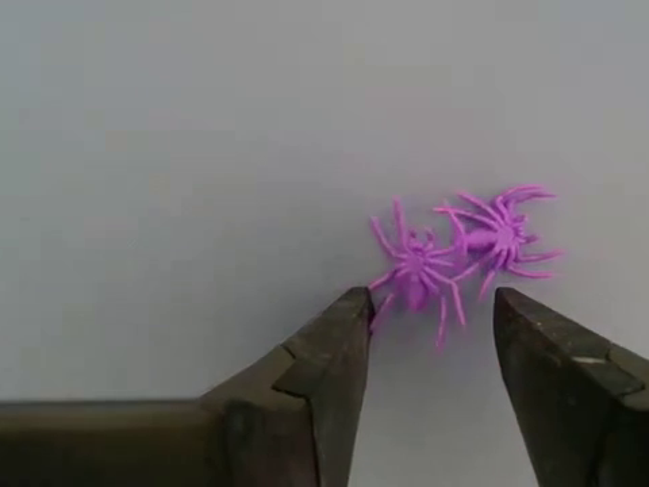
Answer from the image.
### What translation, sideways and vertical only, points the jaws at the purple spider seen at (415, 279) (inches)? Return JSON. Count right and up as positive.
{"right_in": -0.1, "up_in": 0.4}

